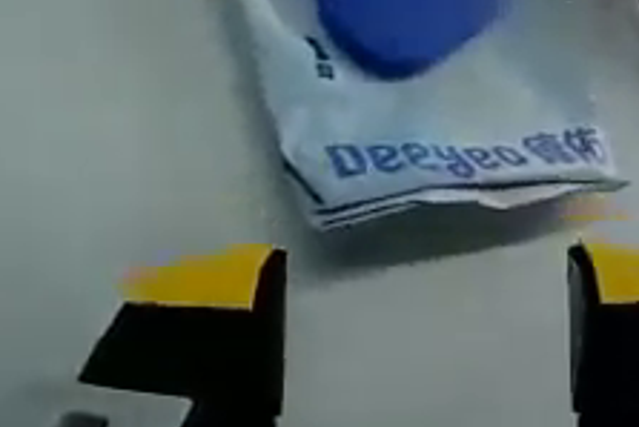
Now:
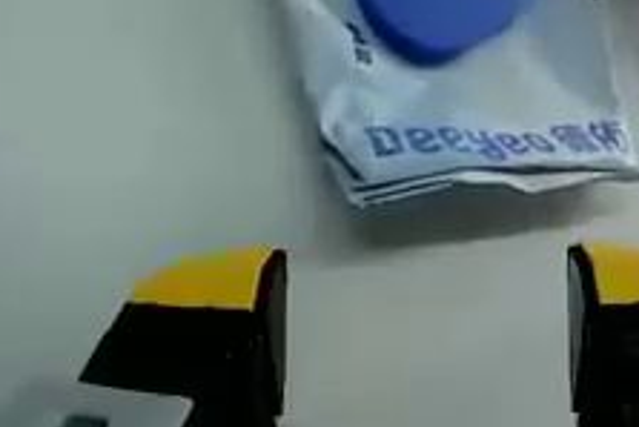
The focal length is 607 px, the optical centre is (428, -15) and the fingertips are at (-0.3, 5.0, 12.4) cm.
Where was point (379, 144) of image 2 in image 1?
[341, 164]
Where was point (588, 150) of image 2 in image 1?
[563, 161]
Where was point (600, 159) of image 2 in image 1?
[576, 170]
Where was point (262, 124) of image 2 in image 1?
[222, 143]
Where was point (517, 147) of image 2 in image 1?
[486, 162]
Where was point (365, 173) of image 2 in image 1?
[325, 195]
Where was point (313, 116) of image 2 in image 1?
[274, 135]
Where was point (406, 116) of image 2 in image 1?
[370, 133]
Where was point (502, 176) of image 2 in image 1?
[471, 193]
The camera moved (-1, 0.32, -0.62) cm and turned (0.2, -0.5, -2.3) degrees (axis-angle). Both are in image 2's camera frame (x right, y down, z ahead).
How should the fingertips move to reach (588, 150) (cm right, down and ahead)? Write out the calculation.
Match in image 1: (563, 161)
Lens distortion: too large to triangulate
Depth ≈ 17.7 cm
Right of the camera ≈ 4.9 cm
Down from the camera ≈ 5.1 cm
Offset = (right, down, depth) - fingertips = (4.9, 5.1, 17.7) - (-0.3, 5.0, 12.4) = (5.2, 0.1, 5.3) cm
Would the fingertips close on that exact spot? no
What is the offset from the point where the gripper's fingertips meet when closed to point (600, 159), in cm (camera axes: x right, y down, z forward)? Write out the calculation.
Match in image 1: (576, 170)
Lens distortion: too large to triangulate
Depth ≈ 17.5 cm
Right of the camera ≈ 5.2 cm
Down from the camera ≈ 5.3 cm
Offset = (right, down, depth) - fingertips = (5.2, 5.3, 17.5) - (-0.3, 5.0, 12.4) = (5.5, 0.3, 5.1) cm
Would the fingertips close on that exact spot? no
